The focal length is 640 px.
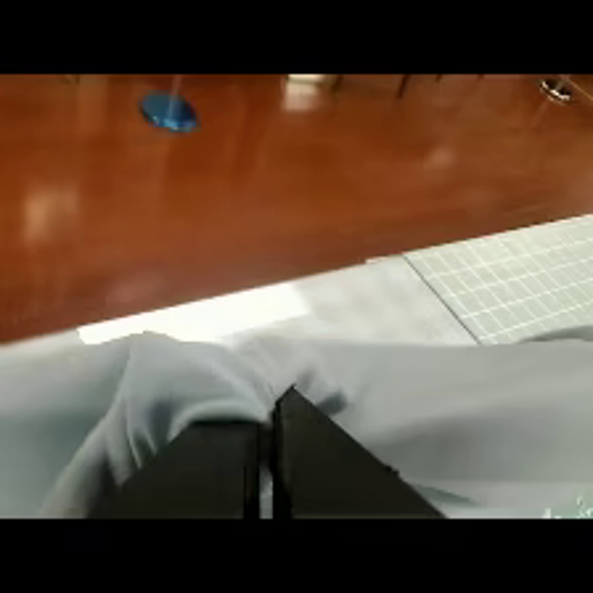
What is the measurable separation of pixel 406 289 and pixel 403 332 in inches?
4.02

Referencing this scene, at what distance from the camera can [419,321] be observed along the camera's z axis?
1.012 meters

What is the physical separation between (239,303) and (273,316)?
2.09 inches

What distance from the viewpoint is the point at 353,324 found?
3.149ft

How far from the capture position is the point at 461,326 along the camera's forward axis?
1.042 meters

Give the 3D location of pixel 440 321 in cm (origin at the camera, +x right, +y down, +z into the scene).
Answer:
(26.6, 2.4, 102.9)

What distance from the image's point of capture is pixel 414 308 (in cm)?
103.0

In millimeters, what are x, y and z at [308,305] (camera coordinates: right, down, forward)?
(48, -2, 955)

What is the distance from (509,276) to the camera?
1191 mm

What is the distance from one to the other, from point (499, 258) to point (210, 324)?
2.096ft

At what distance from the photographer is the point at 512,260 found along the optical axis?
123.1 cm

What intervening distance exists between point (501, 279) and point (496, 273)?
0.014 meters

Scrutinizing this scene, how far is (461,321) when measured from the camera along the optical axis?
3.452ft

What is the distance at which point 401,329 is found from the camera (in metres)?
0.985

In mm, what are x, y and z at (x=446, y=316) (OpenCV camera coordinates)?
(278, 16, 1043)

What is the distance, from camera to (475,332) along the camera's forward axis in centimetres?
104.6
